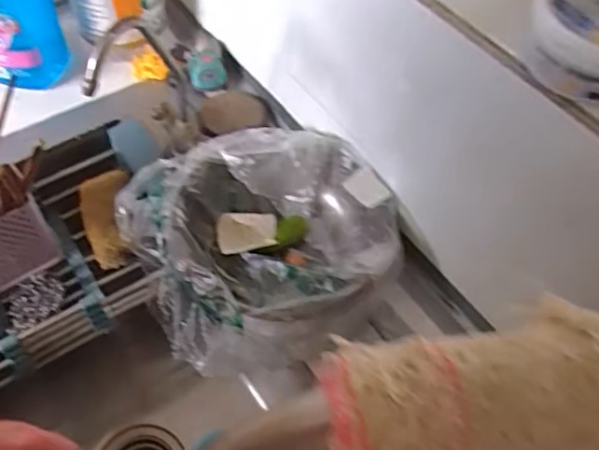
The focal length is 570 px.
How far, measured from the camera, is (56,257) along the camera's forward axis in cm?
63.9

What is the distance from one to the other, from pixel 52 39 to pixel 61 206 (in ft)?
0.697

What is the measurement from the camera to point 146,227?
1.899 ft

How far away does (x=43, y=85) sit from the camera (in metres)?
0.700

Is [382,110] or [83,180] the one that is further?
[83,180]

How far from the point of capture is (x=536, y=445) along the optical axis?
149 millimetres

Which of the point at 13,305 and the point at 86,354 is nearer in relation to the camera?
the point at 13,305

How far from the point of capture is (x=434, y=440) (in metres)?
0.143

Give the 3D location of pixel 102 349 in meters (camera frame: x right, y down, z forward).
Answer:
(-0.317, 0.200, 0.887)

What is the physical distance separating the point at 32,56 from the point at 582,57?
1.835 feet

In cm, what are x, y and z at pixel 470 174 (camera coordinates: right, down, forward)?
(15.9, -4.7, 55.1)

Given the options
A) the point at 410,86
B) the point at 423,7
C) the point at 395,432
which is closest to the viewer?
the point at 395,432

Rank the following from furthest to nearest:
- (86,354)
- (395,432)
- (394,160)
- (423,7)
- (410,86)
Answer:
(86,354), (394,160), (410,86), (423,7), (395,432)

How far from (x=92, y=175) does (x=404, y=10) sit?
0.404m

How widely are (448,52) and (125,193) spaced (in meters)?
0.327

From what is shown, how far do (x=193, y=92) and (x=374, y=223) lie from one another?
0.301 metres

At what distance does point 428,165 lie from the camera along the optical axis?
56.9cm

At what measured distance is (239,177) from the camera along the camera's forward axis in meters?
0.561

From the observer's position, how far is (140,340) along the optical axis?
891 mm

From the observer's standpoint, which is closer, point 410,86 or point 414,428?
point 414,428

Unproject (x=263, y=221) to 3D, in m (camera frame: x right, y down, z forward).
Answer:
(-0.037, -0.003, 0.566)

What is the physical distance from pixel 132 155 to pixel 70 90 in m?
0.112

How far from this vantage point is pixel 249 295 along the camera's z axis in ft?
1.706
